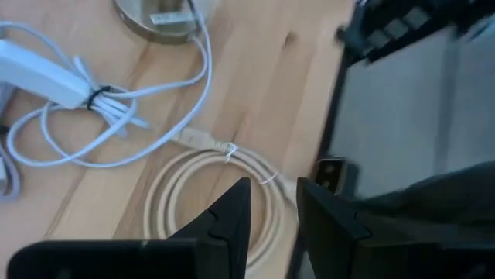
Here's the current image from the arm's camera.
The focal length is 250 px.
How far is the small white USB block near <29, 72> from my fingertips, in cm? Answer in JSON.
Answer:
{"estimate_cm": 18.4}
